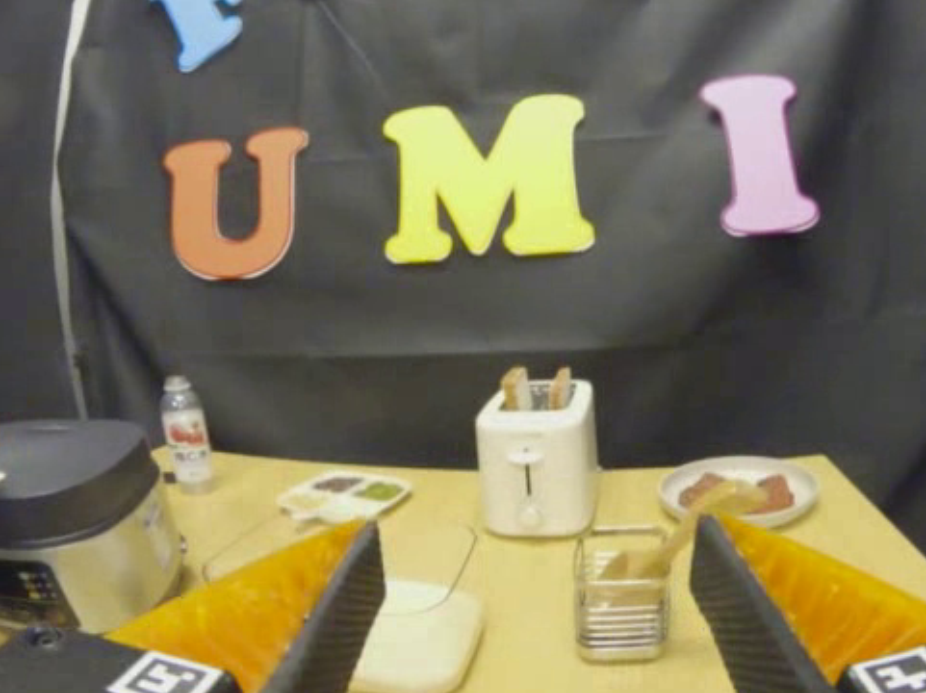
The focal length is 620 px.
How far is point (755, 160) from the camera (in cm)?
93.8
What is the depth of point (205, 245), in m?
1.071
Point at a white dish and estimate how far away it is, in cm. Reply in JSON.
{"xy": [720, 462], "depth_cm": 80.6}
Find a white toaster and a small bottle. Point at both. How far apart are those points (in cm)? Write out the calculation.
White toaster: pixel (532, 439), depth ≈ 65.3 cm
Small bottle: pixel (181, 410), depth ≈ 78.5 cm
Offset across the image ≈ 50.9 cm
Depth offset = 78.5 - 65.3 = 13.2 cm
Straight-line distance = sqrt(offset across the image^2 + depth offset^2) = sqrt(50.9^2 + 13.2^2) = 52.6 cm
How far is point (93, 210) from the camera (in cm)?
108.4
